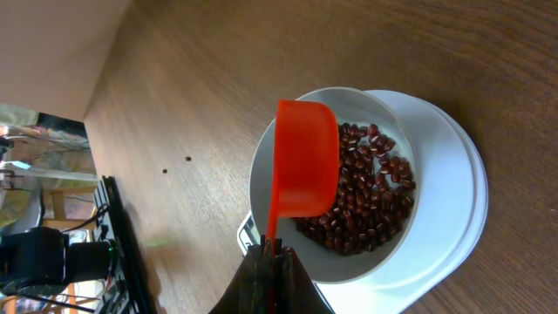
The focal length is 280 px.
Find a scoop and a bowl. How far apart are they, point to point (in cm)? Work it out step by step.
Scoop: at (307, 131), depth: about 11.2 cm
Bowl: at (359, 109), depth: about 19.1 cm
Difference in the image plane: about 4.9 cm
Depth difference = 19.1 - 11.2 = 7.9 cm
Straight-line distance = sqrt(difference in the image plane^2 + depth difference^2) = sqrt(4.9^2 + 7.9^2) = 9.3 cm
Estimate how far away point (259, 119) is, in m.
0.347
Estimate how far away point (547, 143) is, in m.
0.175
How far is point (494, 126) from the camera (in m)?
0.194
